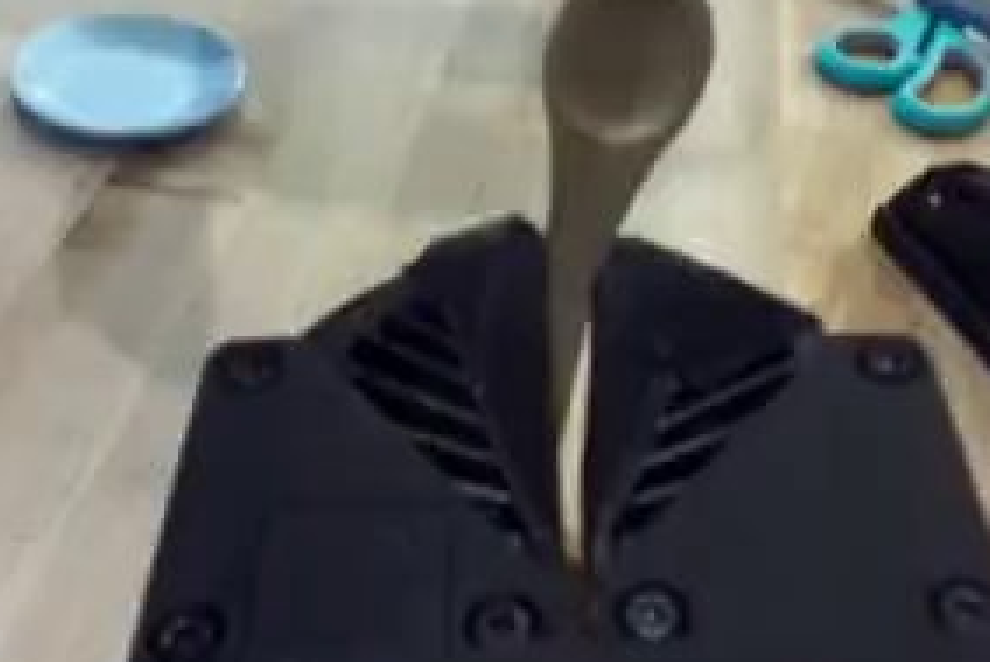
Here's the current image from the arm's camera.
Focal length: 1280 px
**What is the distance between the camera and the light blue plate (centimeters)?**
45.7 cm.

